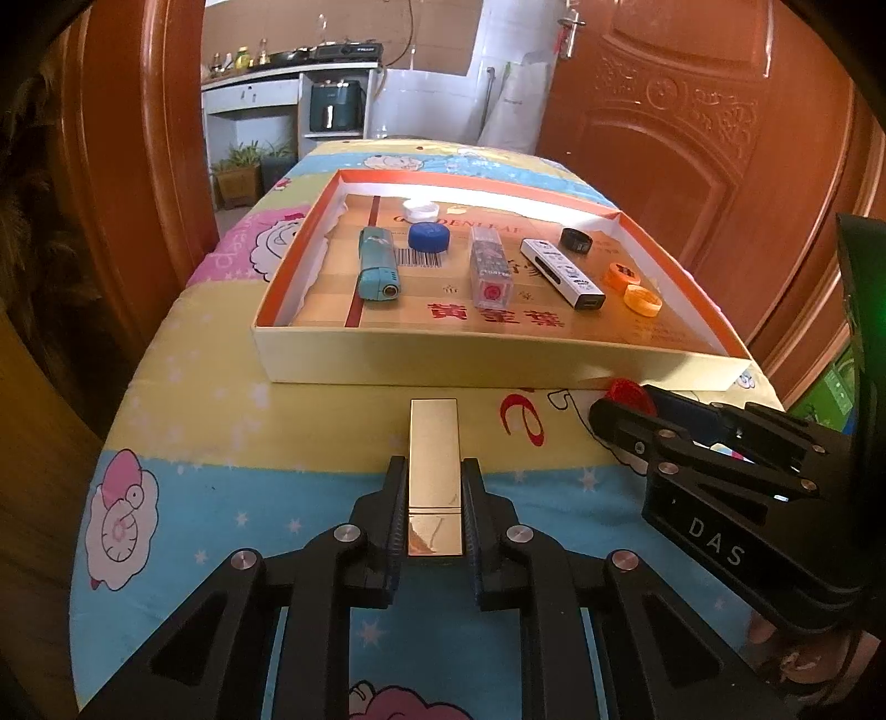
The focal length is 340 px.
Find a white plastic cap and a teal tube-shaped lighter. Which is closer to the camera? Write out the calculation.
White plastic cap: at (420, 210), depth ≈ 25.6 cm
Teal tube-shaped lighter: at (378, 265), depth ≈ 18.3 cm
Depths: 18.3 < 25.6
Closer to the camera: teal tube-shaped lighter
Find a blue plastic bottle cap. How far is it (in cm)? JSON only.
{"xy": [429, 236], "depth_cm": 22.4}
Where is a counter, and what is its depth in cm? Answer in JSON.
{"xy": [221, 420], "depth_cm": 12.7}
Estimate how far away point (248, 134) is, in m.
1.311
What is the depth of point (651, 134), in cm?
50.3
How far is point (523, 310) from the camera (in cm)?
19.1
